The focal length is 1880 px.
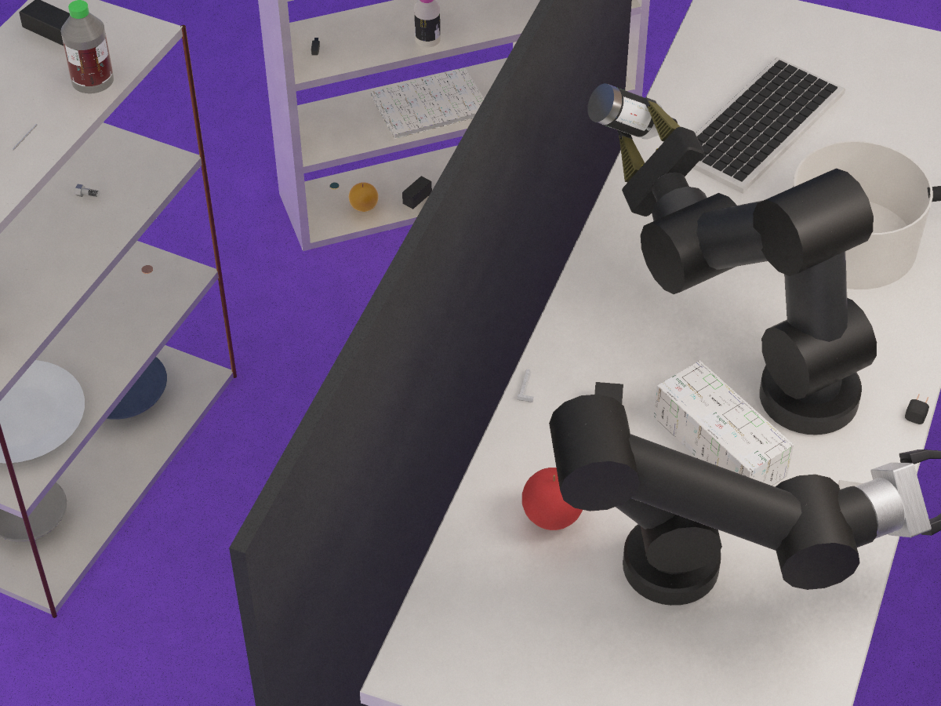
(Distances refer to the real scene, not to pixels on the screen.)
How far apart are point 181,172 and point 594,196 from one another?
0.761 meters

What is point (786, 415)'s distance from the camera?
2.561m

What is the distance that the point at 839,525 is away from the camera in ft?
7.292

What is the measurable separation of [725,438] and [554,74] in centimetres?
75.2

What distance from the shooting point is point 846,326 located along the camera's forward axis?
2.498 metres

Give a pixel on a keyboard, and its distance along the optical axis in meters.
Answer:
[763,123], 2.981 meters

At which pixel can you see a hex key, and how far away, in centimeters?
[524, 388], 262.3 centimeters

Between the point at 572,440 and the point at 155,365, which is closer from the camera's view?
the point at 572,440

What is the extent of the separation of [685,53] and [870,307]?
62.2cm

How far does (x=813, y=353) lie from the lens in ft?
8.126

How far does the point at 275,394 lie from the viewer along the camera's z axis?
147.51 inches

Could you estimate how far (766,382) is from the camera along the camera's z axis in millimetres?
2593

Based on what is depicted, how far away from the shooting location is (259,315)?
3891 millimetres

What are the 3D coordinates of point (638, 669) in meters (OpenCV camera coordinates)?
(0.208, 0.391, 2.326)

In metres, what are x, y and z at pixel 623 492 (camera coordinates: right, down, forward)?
(0.179, 0.164, 2.216)

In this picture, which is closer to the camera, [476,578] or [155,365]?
[476,578]

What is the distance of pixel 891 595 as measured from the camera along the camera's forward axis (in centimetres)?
341.8

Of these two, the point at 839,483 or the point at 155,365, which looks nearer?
the point at 839,483

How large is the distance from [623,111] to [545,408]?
0.442 m
